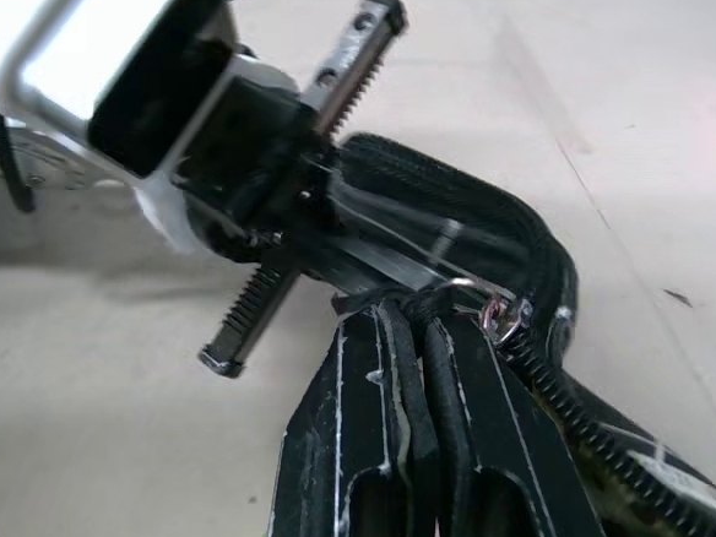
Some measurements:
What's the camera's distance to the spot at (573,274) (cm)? 9.6 cm.
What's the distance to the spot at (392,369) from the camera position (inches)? 2.8 in.
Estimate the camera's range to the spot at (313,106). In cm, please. 13.2 cm.
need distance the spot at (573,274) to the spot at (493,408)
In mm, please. 44 mm.
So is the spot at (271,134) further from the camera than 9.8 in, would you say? Nope.
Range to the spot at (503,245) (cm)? 9.9 cm.
